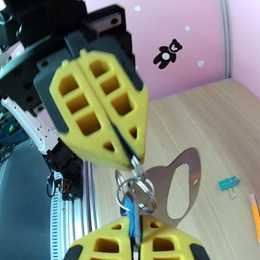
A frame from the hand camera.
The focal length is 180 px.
The surface at <189, 132> nearer to the lens than the surface at <175, 39>? Reply YES or NO. -> YES
camera to the surface at <21, 165> distance pls -> It's roughly 67.8 cm from the lens.
What is the distance between the camera and the surface at <111, 38>? -> I'd say 9.3 cm.
Out of the surface at <215, 86> and the surface at <73, 80>, which one is the farther away? -> My answer is the surface at <215, 86>.
Tell me how far it is between the surface at <228, 81> and the surface at <73, 80>. -> roughly 83.3 cm
